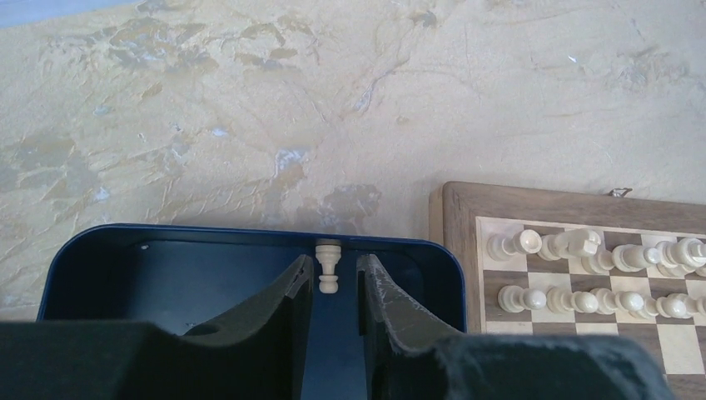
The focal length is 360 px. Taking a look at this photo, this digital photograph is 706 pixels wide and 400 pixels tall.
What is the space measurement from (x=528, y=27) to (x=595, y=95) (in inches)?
3.22

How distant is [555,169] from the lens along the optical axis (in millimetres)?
274

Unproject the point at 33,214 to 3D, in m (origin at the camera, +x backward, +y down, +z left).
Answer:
(-0.196, 0.006, 0.180)

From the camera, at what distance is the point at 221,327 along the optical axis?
74 mm

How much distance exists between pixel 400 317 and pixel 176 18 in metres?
0.259

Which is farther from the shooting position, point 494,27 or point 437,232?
point 494,27

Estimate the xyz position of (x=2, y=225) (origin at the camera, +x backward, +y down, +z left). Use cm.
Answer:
(-19.2, 1.2, 19.3)

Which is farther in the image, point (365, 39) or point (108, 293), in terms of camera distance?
point (365, 39)

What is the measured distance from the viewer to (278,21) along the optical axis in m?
0.257

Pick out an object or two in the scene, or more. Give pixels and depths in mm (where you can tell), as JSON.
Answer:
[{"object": "board", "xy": [454, 250]}, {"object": "dark blue tray", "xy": [208, 230], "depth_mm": 171}]

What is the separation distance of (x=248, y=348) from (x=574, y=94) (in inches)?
13.02

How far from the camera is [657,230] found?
24.9 cm

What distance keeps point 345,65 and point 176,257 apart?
0.562 feet

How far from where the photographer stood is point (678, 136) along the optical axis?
1.015 ft

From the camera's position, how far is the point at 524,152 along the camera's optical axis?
0.272 m

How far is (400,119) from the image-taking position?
25.7 cm

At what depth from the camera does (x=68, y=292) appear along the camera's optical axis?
153 millimetres

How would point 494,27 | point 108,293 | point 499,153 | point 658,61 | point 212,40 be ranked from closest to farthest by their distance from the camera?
point 108,293 → point 212,40 → point 499,153 → point 494,27 → point 658,61
